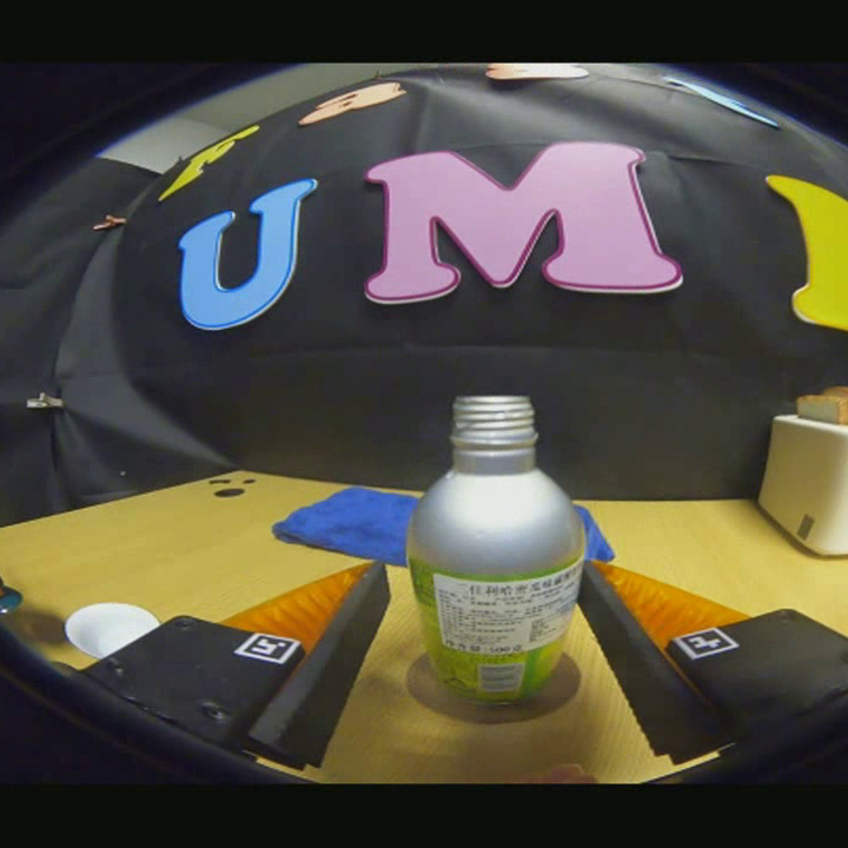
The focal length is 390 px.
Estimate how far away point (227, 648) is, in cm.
6.9
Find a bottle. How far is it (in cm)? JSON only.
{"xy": [494, 525], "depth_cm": 12.3}
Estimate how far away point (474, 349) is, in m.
0.457
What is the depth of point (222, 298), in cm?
49.9
